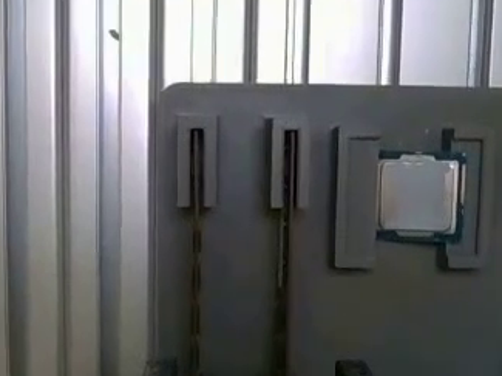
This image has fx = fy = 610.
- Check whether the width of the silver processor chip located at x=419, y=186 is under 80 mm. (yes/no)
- yes
